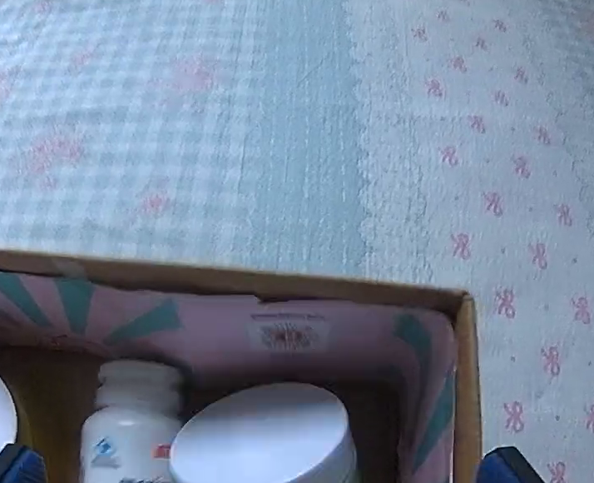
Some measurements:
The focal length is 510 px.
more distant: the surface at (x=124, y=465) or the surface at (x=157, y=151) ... The surface at (x=157, y=151)
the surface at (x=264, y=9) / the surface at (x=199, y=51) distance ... 0.063 m
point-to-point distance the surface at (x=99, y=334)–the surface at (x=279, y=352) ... 0.071 m
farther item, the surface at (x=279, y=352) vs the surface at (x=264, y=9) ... The surface at (x=264, y=9)
